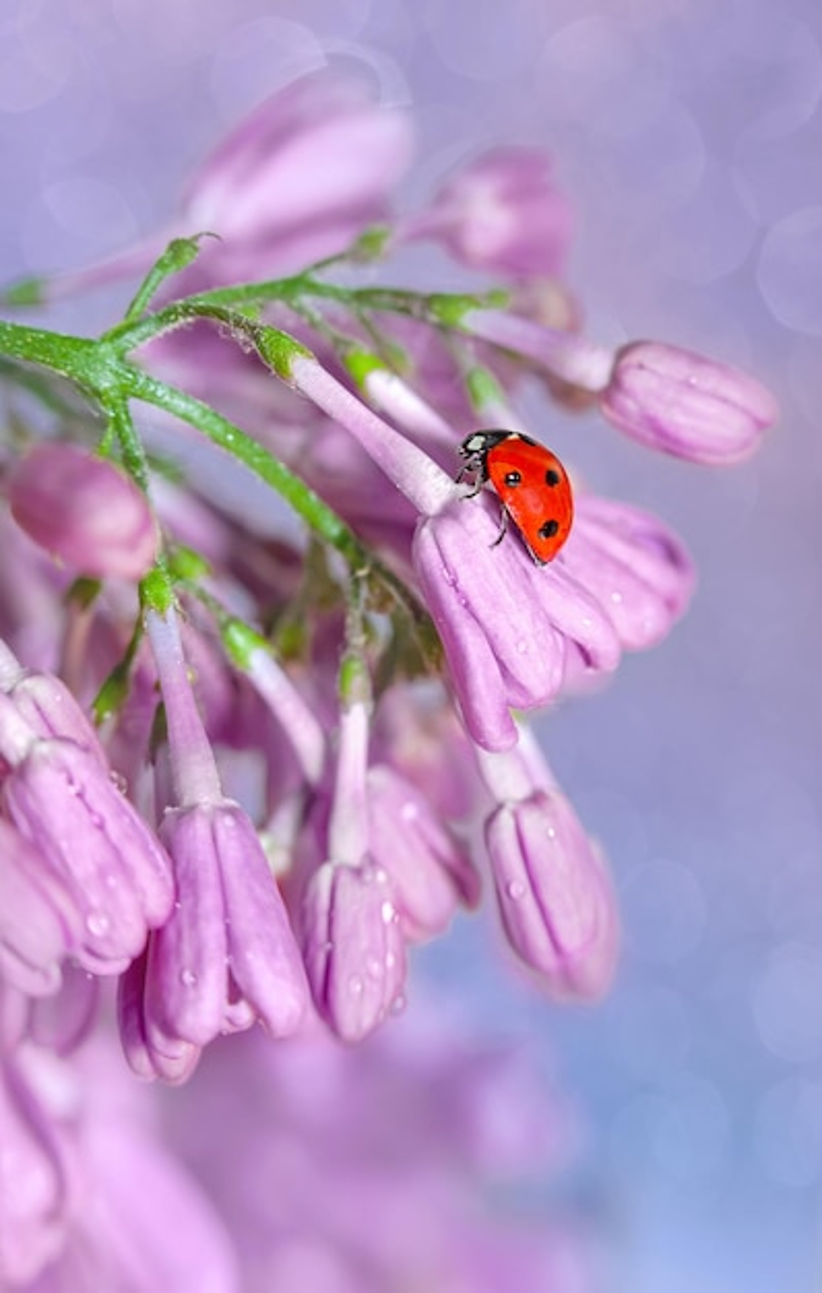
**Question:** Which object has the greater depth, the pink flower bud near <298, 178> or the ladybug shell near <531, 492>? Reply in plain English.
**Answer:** When the pink flower bud near <298, 178> and the ladybug shell near <531, 492> are compared by camera distance, the farther is the pink flower bud.

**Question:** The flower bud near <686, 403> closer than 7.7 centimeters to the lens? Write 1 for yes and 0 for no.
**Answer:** 0

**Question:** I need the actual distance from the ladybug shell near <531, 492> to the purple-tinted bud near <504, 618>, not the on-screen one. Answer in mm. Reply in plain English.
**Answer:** The distance from the ladybug shell near <531, 492> to the purple-tinted bud near <504, 618> is 6 millimeters.

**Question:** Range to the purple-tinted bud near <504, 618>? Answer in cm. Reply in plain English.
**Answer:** Along the camera's viewing axis, the purple-tinted bud near <504, 618> is 13.1 centimeters out.

